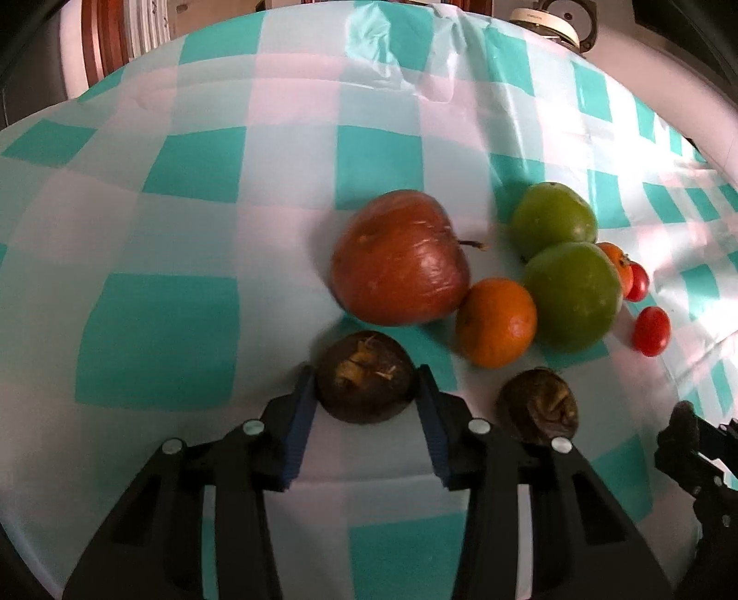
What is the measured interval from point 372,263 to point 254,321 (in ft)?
0.158

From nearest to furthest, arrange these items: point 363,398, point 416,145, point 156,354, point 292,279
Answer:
point 156,354
point 363,398
point 292,279
point 416,145

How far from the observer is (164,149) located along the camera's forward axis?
116mm

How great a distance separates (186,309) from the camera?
0.273ft

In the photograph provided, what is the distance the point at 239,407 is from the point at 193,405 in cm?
1.9

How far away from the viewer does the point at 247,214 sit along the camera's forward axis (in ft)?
0.437

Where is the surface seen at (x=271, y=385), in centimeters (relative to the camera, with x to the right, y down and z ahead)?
(-3.7, 3.1, 10.3)

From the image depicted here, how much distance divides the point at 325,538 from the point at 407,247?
11.7cm

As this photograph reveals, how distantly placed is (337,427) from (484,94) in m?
0.220

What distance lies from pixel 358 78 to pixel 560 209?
0.478 feet

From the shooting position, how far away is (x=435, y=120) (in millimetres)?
156

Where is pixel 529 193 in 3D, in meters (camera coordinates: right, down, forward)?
(0.102, -0.070, 0.147)

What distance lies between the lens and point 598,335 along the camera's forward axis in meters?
0.100

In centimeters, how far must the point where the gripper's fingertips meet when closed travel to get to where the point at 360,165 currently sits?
11.7

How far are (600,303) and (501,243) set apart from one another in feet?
0.290

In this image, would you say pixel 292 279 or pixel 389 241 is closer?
pixel 389 241

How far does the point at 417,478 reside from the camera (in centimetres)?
9.7

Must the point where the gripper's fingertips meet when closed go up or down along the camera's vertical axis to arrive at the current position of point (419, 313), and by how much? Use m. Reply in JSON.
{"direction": "up", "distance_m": 0.031}

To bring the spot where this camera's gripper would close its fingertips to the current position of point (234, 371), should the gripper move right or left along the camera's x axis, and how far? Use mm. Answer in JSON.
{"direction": "left", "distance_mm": 45}

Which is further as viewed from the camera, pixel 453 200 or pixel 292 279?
pixel 453 200

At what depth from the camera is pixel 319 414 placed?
0.377 ft

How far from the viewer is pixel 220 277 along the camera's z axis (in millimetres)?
100

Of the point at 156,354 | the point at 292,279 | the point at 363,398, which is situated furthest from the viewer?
the point at 292,279

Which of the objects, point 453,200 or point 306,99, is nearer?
point 306,99

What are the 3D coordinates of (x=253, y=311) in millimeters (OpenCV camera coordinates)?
(-41, 3, 98)

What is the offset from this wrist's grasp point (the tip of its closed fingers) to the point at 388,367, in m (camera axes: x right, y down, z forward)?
(0.008, -0.012, -0.027)

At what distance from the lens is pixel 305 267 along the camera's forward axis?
5.26 inches
